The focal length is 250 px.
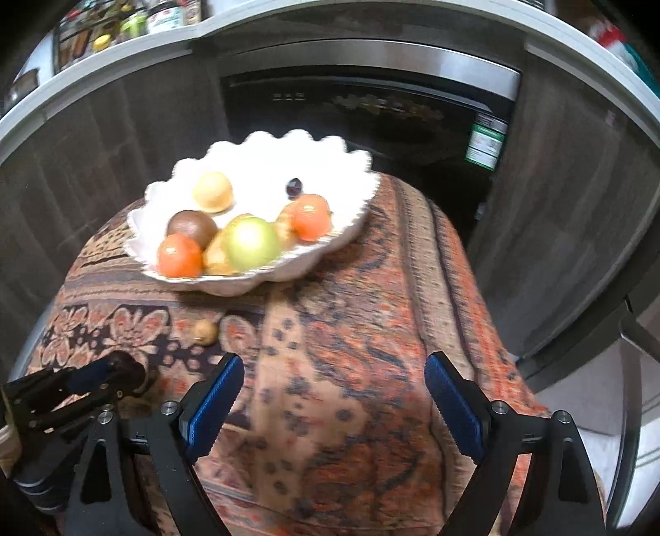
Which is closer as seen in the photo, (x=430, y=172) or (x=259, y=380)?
(x=259, y=380)

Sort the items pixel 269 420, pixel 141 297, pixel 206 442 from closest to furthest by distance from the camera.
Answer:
pixel 206 442 < pixel 269 420 < pixel 141 297

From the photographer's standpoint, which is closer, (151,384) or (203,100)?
(151,384)

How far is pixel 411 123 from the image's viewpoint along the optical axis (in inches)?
13.24

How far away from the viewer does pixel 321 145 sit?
0.312 metres

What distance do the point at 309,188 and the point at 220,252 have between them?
0.157 meters

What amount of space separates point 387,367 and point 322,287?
0.308ft

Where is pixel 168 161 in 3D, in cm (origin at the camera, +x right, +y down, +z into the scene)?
(-38.5, -28.6, 45.0)

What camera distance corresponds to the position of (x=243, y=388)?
0.573 feet

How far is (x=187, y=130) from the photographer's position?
45.3 cm

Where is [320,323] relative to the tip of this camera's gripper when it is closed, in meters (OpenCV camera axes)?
(-0.011, -0.003, 0.082)

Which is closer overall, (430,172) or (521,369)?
(430,172)

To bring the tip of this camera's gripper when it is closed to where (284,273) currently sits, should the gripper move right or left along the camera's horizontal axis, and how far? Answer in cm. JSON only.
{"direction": "left", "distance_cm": 3.8}

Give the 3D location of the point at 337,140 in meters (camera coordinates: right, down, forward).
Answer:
(0.005, -0.190, 0.299)

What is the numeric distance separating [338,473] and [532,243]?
0.469 meters

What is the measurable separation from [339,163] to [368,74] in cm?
19.2

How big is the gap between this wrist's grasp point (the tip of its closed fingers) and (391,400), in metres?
0.072

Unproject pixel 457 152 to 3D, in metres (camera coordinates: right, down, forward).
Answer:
(0.198, -0.209, 0.331)

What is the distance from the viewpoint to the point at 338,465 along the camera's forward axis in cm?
13.8

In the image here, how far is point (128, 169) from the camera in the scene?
0.366 m

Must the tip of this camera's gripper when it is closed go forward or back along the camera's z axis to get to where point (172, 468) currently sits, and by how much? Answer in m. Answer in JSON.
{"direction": "back", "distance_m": 0.086}

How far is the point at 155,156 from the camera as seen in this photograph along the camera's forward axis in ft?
1.353

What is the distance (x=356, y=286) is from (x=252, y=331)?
10.1cm

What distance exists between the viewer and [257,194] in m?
0.324

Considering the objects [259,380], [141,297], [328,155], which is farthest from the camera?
[328,155]

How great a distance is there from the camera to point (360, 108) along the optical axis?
35.7 cm

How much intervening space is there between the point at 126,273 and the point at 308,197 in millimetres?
254
